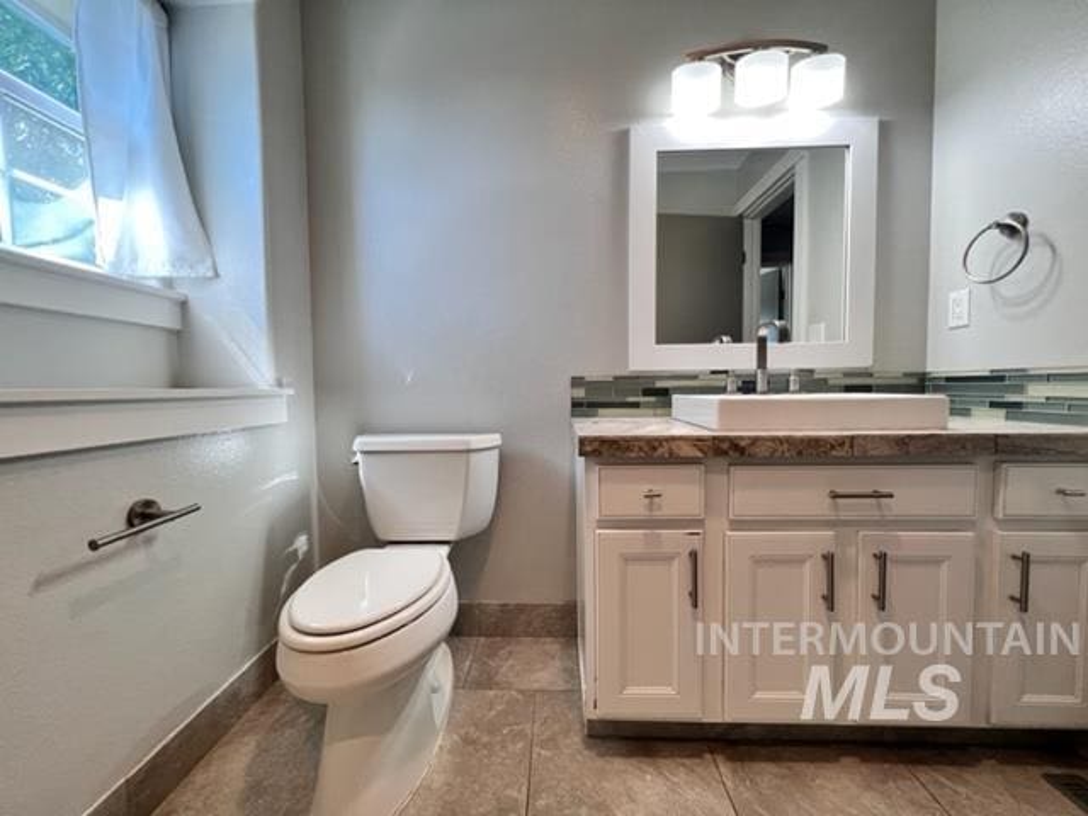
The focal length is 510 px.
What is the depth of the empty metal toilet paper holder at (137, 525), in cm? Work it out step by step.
Edges: (87, 548), (199, 503)
Physical size ≈ 25.5 cm
Size in pixels = sqrt((199 - 87)^2 + (548 - 503)^2) = 121 px
Distance = focal length * physical size / size in pixels = 510 * 25.5 / 121 = 107.5 cm
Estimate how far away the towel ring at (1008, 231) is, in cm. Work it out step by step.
Edges: (962, 269), (1030, 224)
Physical size ≈ 22.4 cm
Size in pixels = sqrt((1030 - 962)^2 + (269 - 224)^2) = 82 px
Distance = focal length * physical size / size in pixels = 510 * 22.4 / 82 = 139.3 cm
